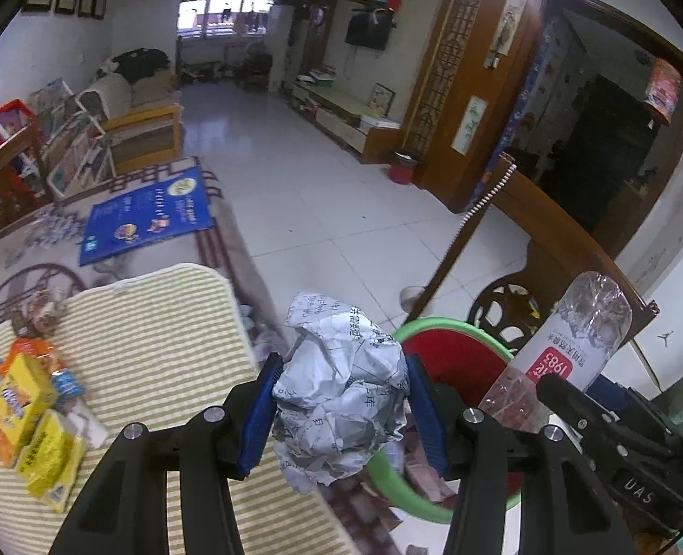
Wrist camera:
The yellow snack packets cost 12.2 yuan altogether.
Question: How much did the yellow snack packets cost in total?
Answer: They cost 12.2 yuan in total.

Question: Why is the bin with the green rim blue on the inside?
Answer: It's actually red inside.

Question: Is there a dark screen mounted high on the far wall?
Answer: Yes, there is.

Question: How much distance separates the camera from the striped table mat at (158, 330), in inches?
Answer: 11.8 inches

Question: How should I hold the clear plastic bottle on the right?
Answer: Gently, so it doesn't crush.

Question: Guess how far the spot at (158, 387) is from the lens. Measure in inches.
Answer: 10.0 inches

